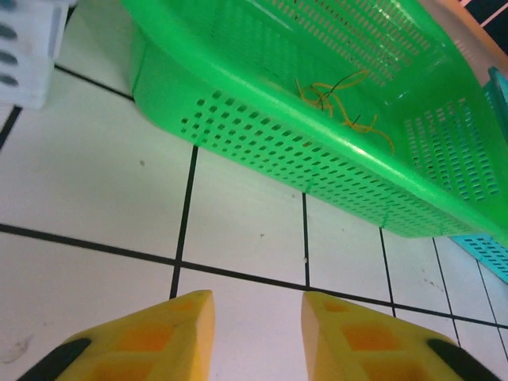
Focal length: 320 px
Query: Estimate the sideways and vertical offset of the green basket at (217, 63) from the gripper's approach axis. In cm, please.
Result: 1 centimeter to the left, then 6 centimeters up
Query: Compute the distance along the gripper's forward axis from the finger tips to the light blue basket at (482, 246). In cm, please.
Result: 23 centimeters
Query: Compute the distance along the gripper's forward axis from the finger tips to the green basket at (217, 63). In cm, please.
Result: 6 centimeters
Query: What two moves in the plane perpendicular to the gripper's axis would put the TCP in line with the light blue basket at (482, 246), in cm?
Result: 27 centimeters to the right, then 15 centimeters down
